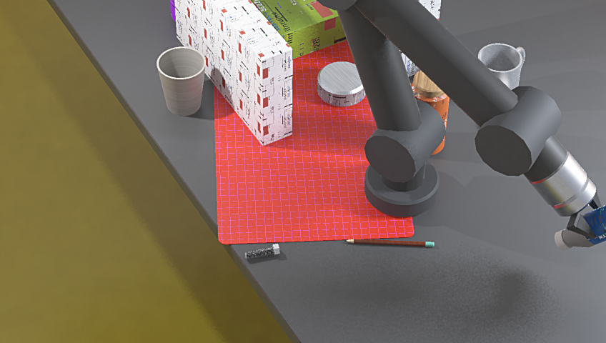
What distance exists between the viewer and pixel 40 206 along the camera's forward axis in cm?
347.2

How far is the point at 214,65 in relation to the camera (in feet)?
8.456

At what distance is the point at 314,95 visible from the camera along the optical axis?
2.596m

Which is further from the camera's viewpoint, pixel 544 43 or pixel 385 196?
pixel 544 43

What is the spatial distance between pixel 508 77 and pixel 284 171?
407mm

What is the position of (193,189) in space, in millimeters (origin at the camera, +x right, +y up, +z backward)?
(-177, -29, -2437)

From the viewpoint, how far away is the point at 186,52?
2.542 metres

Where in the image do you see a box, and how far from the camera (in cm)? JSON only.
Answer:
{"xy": [242, 61], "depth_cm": 245.0}

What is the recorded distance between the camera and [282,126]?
250.0 centimetres

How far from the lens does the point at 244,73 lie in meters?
2.464

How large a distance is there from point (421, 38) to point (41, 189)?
1580 millimetres

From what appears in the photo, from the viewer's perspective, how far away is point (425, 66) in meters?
2.166

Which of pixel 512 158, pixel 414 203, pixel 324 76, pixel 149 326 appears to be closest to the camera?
pixel 512 158

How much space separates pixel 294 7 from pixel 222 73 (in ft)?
0.666

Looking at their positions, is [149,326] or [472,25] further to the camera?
[149,326]

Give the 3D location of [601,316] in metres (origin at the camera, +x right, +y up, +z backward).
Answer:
(0.447, -0.218, -2.262)

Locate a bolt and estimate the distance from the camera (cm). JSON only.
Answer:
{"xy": [264, 251], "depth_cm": 233.0}

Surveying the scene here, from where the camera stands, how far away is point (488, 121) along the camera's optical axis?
7.057 feet

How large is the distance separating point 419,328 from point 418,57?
40.4 cm
